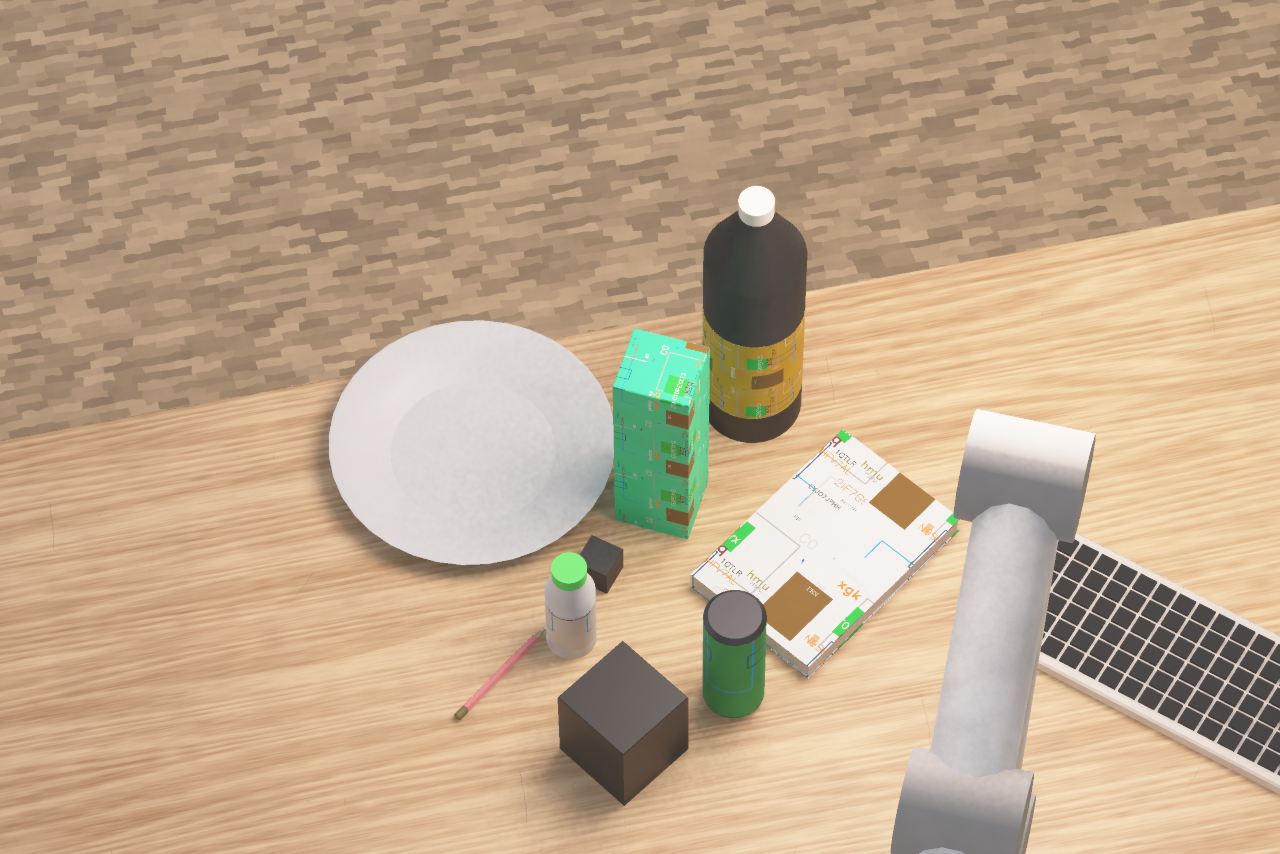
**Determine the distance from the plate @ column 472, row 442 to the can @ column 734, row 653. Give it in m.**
Roughly 0.37 m.

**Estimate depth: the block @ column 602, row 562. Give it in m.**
Roughly 4.12 m.

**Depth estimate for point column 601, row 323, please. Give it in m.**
Roughly 5.09 m.

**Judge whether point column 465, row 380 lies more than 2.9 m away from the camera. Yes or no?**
Yes.

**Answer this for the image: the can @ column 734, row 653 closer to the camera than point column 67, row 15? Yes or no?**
Yes.

